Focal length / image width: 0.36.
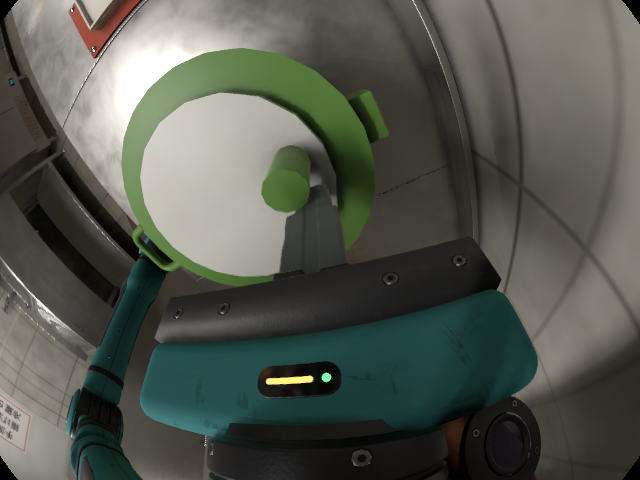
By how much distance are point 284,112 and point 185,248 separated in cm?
15.5

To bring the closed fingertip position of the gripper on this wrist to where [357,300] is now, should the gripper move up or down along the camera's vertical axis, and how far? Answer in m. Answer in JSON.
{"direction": "down", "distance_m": 0.042}

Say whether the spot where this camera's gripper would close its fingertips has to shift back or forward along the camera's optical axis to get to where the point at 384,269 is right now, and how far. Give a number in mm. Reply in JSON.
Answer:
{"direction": "back", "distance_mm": 88}

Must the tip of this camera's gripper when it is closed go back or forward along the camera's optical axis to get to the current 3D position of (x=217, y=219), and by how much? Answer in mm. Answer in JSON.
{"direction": "forward", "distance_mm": 30}

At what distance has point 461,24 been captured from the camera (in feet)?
0.378

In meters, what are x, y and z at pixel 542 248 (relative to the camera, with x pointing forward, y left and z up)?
(0.161, -0.228, -0.009)

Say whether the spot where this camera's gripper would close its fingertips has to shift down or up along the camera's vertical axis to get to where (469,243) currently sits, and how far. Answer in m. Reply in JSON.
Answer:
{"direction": "down", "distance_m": 0.028}

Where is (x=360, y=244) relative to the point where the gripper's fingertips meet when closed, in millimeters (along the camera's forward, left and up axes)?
(260, -76, -35)

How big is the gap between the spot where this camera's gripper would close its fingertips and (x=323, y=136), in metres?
0.046

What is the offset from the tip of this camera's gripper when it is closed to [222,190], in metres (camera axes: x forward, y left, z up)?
(0.013, 0.071, 0.011)

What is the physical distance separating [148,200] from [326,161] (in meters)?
0.156

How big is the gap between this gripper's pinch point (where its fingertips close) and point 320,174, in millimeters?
22

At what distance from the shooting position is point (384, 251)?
1.392ft

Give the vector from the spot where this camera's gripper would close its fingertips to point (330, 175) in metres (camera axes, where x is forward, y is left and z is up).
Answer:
(0.010, -0.011, 0.019)

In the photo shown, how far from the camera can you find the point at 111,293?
1.462 meters

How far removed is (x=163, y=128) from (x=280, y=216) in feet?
0.378

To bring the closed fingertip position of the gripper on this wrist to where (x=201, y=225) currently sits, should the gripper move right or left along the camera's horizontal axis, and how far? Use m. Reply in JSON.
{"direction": "left", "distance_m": 0.099}

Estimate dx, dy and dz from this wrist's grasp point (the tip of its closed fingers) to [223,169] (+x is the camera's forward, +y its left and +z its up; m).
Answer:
(0.003, 0.066, 0.024)

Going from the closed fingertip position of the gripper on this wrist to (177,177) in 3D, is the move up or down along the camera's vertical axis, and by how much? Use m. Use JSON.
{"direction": "up", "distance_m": 0.022}

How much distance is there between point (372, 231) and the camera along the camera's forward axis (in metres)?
0.393
